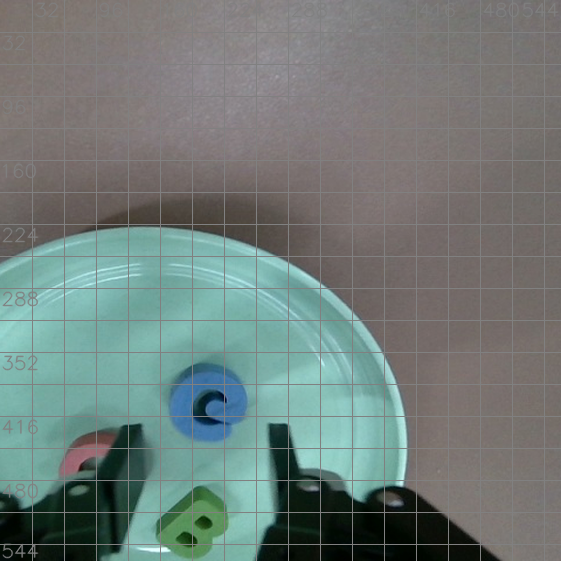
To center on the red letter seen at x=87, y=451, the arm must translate left.
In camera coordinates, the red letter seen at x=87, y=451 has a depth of 7.4 inches.
